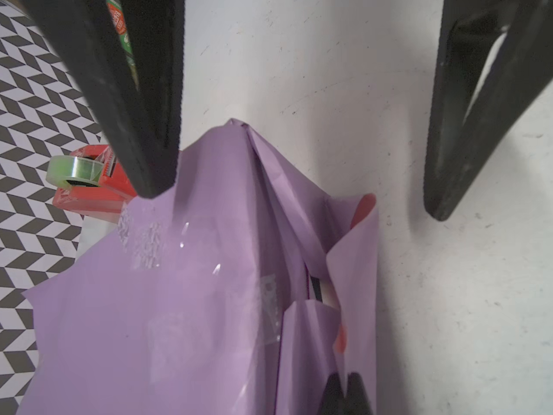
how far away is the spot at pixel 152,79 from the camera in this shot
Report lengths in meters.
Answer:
Approximately 0.096 m
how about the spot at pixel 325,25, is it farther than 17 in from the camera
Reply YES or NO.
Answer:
NO
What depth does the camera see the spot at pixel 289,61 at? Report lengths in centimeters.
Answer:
Approximately 24.1 cm
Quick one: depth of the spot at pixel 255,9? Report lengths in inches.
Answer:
Approximately 12.2 in
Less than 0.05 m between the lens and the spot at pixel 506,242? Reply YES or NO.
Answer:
NO
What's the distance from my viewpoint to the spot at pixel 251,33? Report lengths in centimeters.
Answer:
Approximately 30.1 cm
